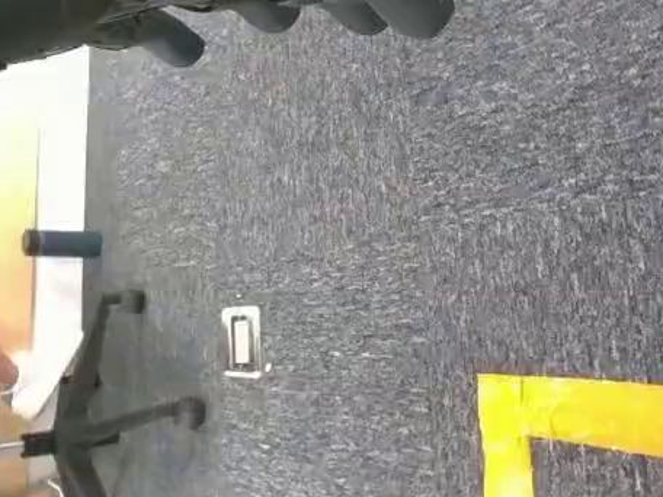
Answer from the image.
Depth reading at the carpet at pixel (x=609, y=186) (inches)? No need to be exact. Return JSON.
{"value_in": 24}
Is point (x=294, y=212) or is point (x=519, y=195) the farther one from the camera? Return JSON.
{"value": "point (x=294, y=212)"}
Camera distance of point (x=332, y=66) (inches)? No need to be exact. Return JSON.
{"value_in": 36}
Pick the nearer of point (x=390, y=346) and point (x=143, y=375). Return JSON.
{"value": "point (x=390, y=346)"}
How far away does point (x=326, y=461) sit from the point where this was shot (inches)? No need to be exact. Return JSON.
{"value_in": 33}
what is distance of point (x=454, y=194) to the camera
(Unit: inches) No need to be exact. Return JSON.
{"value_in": 29}
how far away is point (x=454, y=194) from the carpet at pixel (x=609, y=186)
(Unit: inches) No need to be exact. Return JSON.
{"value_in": 7}
